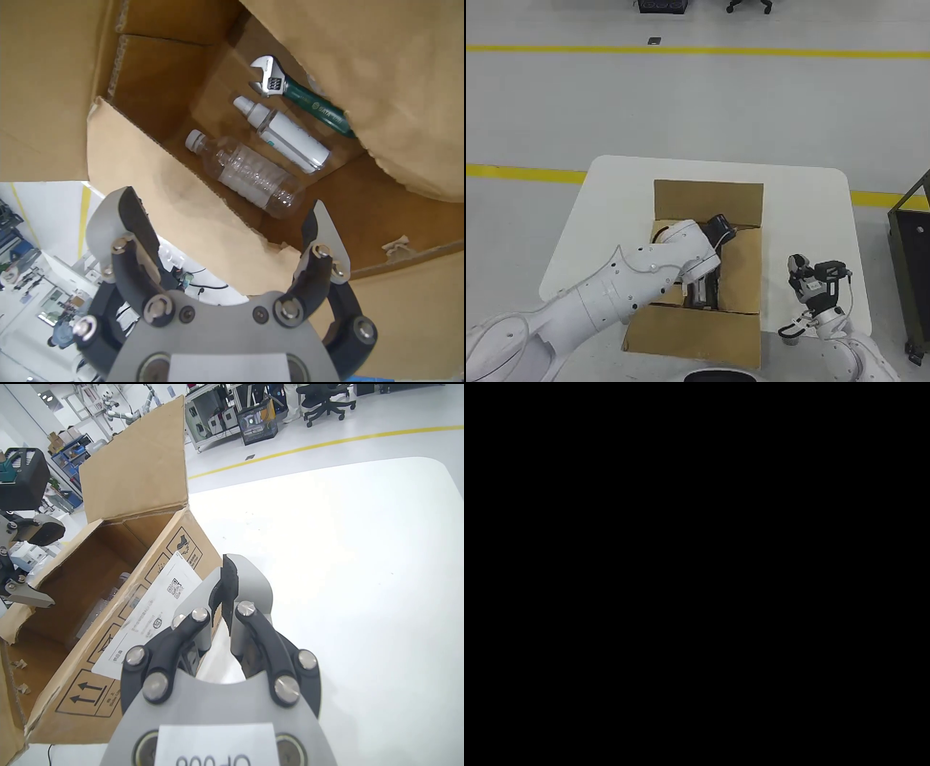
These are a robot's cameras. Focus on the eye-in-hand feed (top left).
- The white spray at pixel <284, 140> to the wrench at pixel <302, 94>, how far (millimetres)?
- ~56 mm
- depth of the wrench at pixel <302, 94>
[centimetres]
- About 20.4 cm.
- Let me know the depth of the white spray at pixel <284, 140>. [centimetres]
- Its depth is about 22.4 cm.
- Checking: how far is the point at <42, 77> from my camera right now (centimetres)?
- Somewhere near 9.1 cm.
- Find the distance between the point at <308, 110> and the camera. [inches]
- Its depth is about 8.3 in.
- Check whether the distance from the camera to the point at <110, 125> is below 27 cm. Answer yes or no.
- Yes
